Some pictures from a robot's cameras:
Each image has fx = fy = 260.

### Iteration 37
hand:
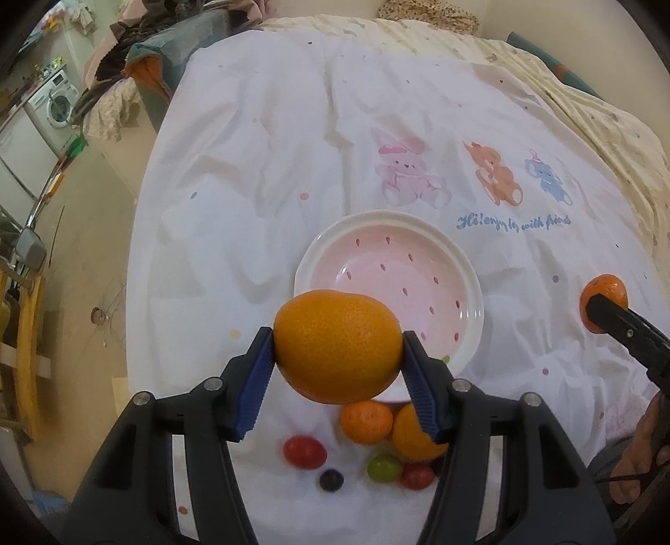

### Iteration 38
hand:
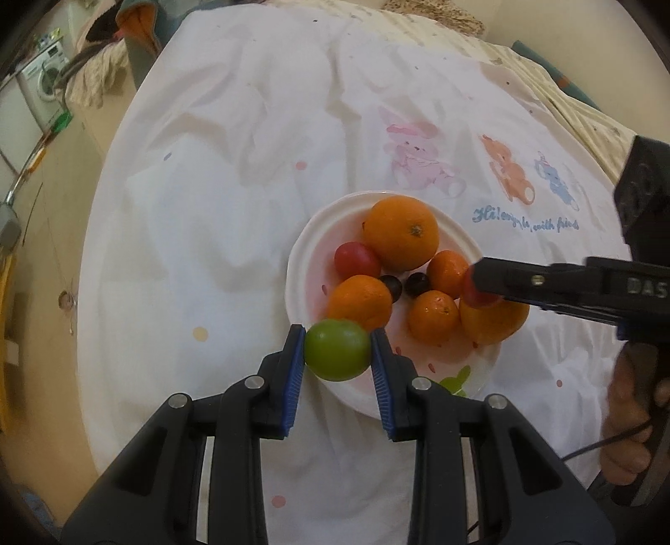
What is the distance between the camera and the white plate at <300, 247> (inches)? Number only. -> 7.3
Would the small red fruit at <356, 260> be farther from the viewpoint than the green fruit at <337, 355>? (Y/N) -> Y.
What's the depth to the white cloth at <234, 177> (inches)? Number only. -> 8.5
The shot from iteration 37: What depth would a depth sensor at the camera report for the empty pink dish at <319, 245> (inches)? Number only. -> 10.2
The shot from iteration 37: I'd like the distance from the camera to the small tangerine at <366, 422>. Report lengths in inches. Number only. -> 7.2
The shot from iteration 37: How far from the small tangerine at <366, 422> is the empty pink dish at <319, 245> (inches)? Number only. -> 6.7
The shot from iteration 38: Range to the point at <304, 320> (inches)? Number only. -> 6.6
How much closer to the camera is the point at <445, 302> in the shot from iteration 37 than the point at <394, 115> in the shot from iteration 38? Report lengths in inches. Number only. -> 1.8
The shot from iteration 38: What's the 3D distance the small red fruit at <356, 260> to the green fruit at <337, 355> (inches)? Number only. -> 3.7
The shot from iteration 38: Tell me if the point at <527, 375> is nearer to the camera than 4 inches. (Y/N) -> N.
